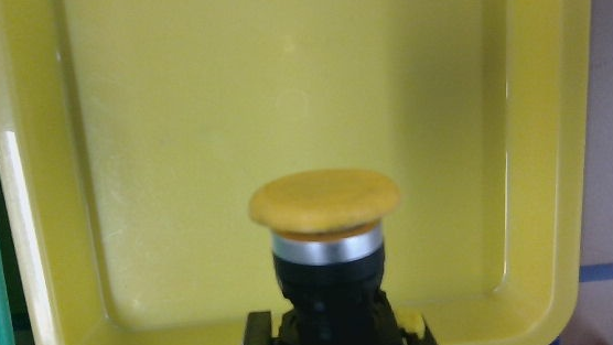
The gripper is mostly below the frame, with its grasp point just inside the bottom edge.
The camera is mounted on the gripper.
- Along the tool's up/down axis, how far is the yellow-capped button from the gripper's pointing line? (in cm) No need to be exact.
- up 5 cm
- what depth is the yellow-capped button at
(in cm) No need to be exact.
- about 13 cm
